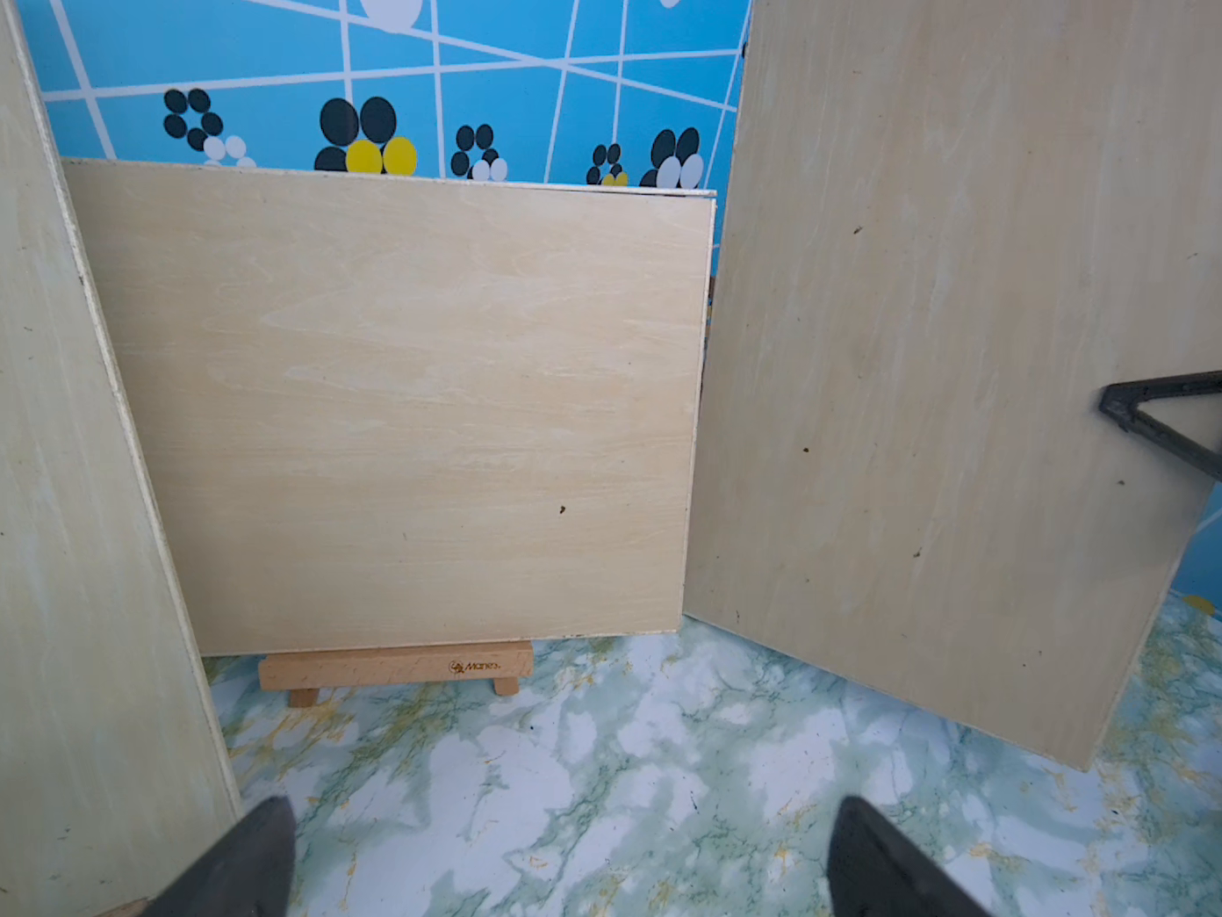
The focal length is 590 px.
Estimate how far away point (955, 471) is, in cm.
39.0
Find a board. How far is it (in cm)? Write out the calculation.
Pixel: (413, 360)
Edges: (366, 646), (390, 177)
Span in the image = sqrt((390 - 366)^2 + (646 - 177)^2) = 470 px
True span ≈ 30.6 cm
Distance from the camera = focal length * true span / span in the image = 590 * 30.6 / 470 = 38.4 cm
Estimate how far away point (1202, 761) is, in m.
0.472
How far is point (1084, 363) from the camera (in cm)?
33.7
